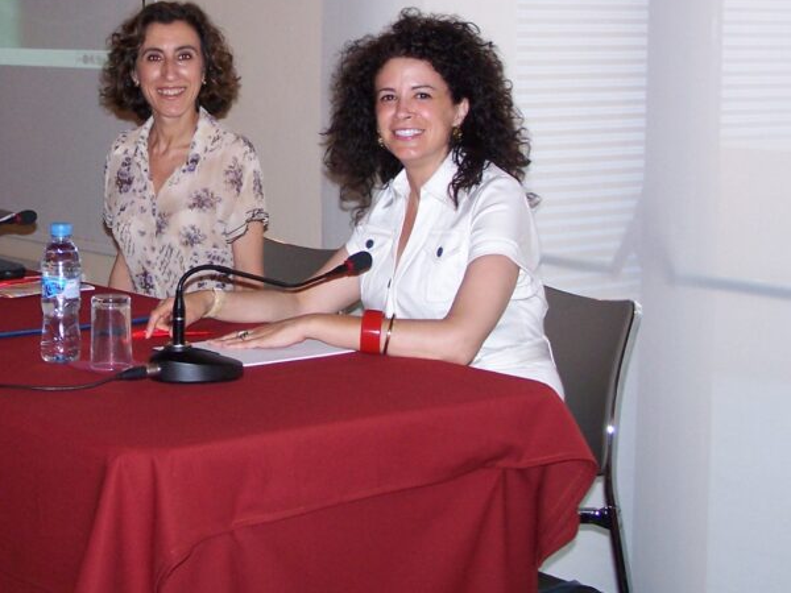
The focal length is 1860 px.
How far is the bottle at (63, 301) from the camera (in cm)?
276.9
